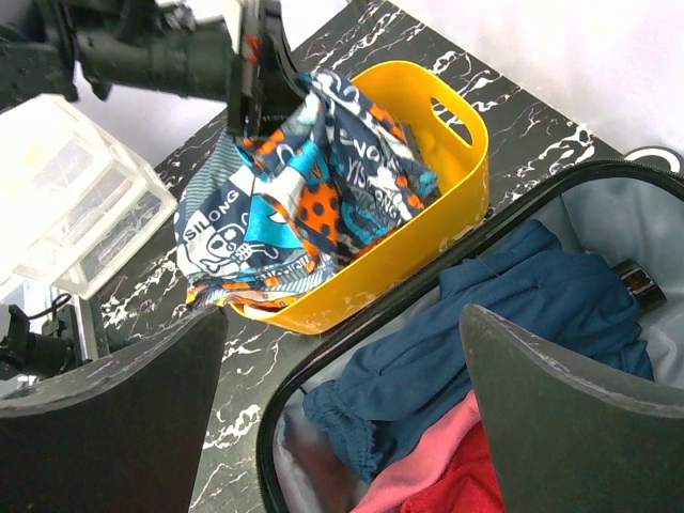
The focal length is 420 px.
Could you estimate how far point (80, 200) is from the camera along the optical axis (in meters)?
0.619

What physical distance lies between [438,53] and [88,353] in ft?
2.305

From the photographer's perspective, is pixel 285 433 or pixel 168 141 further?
pixel 168 141

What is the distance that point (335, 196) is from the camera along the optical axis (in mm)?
386

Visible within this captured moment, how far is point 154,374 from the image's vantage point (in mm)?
95

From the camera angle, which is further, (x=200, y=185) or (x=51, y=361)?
(x=51, y=361)

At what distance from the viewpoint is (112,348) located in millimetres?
650

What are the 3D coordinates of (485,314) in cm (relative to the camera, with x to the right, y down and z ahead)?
(4.2, 1.6, 12.7)

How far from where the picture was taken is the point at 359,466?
35.3 centimetres

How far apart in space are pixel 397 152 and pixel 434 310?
0.480 ft

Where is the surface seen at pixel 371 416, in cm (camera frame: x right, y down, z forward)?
(2.0, 12.2, 32.8)

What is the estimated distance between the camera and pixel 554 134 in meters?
0.488

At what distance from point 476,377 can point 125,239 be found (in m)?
0.717

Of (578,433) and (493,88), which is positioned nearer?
(578,433)

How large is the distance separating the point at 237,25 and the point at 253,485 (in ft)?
1.483

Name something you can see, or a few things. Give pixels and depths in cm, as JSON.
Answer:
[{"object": "red garment", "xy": [450, 481], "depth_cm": 29.1}, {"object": "blue garment", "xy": [513, 310], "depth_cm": 30.6}]

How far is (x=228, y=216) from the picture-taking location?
39.2cm

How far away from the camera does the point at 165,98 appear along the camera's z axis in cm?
75.8
